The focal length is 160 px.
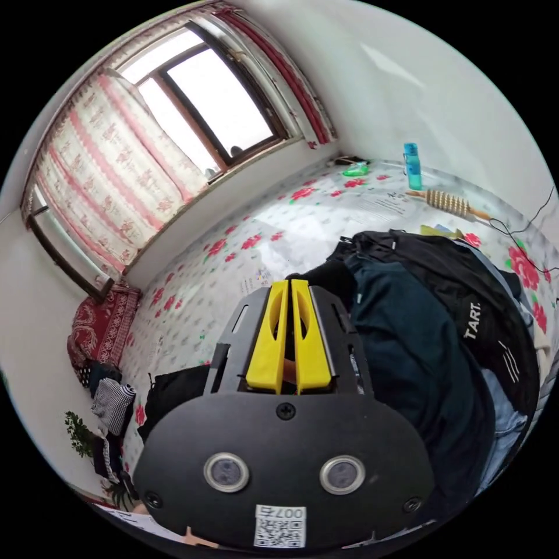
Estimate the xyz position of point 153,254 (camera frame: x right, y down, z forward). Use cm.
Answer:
(-131.6, -31.6, 137.6)

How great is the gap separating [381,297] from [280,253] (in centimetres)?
55.0

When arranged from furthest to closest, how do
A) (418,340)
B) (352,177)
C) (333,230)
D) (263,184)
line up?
(263,184) > (352,177) > (333,230) > (418,340)

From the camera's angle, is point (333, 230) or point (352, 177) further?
point (352, 177)

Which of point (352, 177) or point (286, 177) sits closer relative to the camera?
point (352, 177)

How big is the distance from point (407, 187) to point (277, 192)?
1069 mm

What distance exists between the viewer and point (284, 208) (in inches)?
42.54

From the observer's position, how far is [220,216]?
1422 mm

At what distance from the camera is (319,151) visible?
4.074 ft

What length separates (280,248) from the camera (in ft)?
2.644

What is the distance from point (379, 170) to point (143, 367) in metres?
2.106

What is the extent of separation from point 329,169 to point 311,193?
0.520 meters

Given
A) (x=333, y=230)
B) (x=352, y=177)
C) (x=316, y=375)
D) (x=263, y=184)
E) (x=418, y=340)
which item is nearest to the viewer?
(x=316, y=375)

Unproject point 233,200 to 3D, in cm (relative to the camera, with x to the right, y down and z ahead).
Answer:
(-43.0, -78.5, 136.2)

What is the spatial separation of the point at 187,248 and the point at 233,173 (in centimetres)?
85.5

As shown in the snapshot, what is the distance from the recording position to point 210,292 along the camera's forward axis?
85.9 cm

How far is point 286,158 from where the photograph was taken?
1.238m

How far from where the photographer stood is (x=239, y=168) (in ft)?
3.914

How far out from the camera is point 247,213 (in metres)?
1.341

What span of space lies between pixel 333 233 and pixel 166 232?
1.501 meters

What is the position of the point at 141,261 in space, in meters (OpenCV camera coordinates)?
(-1.479, -0.245, 1.362)

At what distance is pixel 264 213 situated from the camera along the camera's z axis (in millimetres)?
1174

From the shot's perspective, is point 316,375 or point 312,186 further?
point 312,186
